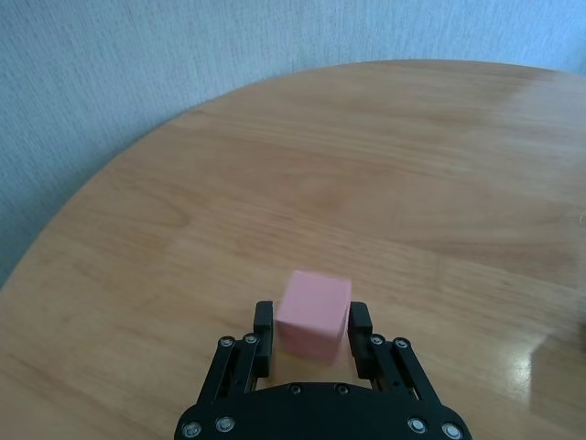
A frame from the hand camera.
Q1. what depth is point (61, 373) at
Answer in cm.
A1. 18.3 cm

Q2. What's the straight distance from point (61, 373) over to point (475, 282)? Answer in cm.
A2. 23.0 cm

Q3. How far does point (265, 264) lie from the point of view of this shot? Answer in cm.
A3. 22.6 cm

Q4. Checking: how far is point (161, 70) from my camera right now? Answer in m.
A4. 0.339 m

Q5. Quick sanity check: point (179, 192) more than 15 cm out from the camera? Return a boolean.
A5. true

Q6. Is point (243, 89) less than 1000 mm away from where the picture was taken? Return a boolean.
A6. true

